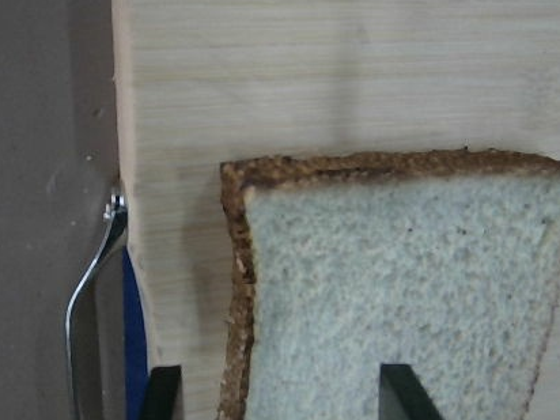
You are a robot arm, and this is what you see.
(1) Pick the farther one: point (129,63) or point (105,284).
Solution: point (105,284)
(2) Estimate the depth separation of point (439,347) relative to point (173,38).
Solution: 4.8cm
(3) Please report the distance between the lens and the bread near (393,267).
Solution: 18.1cm
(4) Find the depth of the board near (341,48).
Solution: 16.5cm
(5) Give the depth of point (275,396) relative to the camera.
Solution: 18.0cm
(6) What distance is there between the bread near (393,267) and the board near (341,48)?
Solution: 6.2cm
